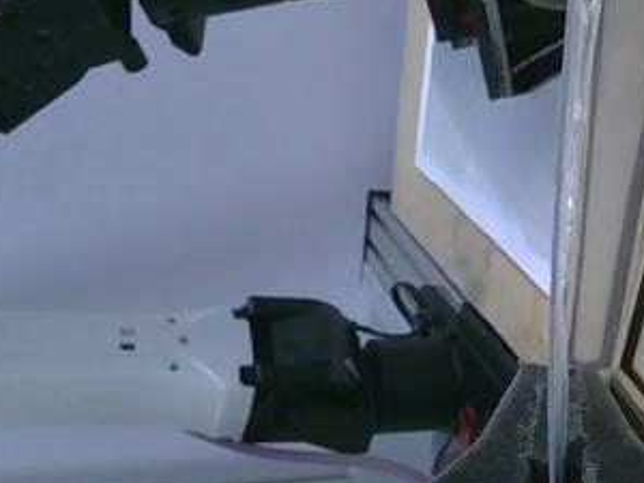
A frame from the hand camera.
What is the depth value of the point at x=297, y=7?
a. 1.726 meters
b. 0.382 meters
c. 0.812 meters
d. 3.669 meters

c

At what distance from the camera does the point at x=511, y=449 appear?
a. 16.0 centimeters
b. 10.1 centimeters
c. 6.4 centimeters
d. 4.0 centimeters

b

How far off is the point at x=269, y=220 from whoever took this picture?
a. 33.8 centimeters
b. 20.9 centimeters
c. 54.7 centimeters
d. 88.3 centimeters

d

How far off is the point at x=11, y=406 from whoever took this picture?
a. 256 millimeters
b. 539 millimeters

b

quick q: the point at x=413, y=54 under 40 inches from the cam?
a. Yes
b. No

a

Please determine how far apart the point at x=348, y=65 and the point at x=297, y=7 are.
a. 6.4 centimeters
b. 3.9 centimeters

a

